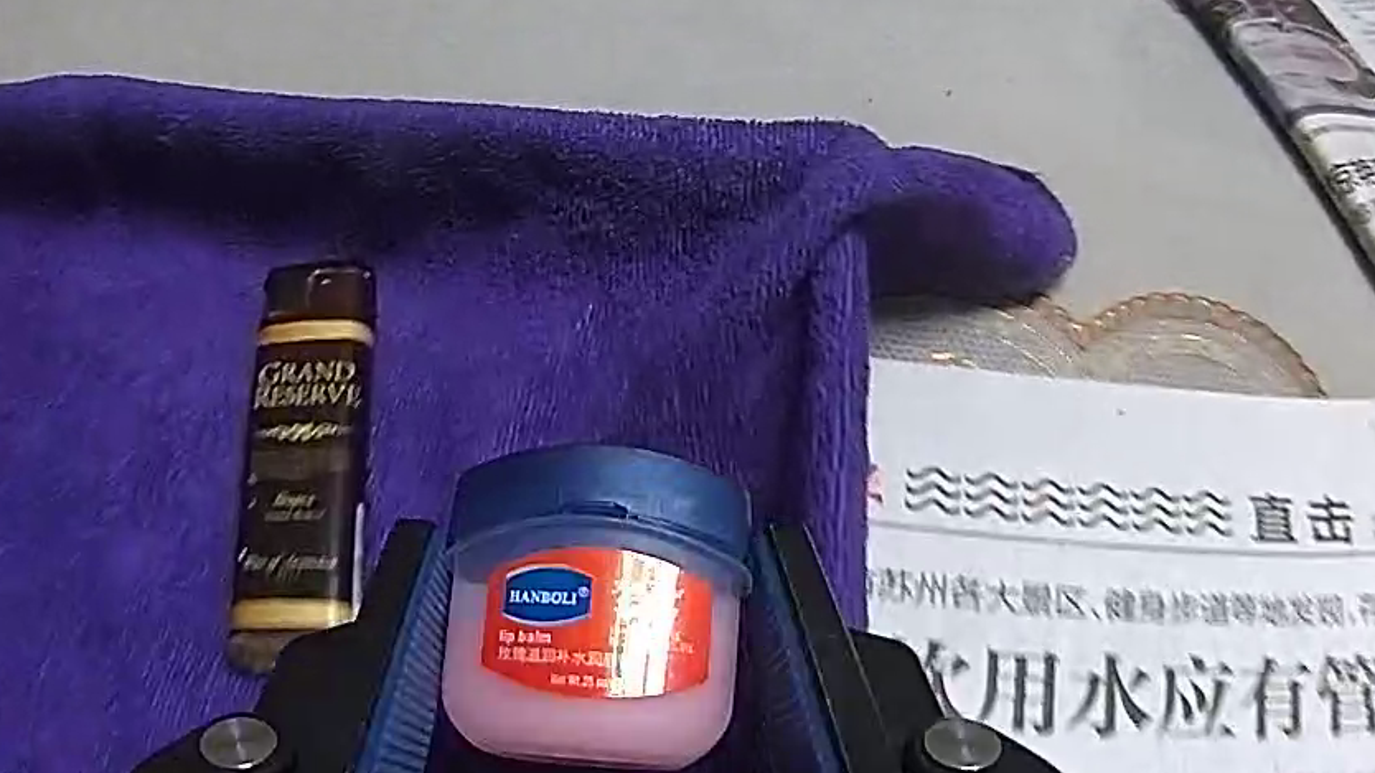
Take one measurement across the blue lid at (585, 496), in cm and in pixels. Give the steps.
Actual size ≈ 3.4 cm
Edge pixels: (456, 489), (749, 507)
Size in the image = √((749 − 456)² + (507 − 489)²) = 294 px
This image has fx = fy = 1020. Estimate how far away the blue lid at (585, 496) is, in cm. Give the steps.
Distance = focal length × actual size / size in the image = 1020 × 3.4 / 294 = 11.8 cm
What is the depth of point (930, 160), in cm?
16.4
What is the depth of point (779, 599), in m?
0.101
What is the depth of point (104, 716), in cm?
14.9
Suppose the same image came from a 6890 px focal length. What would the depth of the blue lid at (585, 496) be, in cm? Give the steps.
Distance = focal length × actual size / size in the image = 6890 × 3.4 / 294 = 79.7 cm
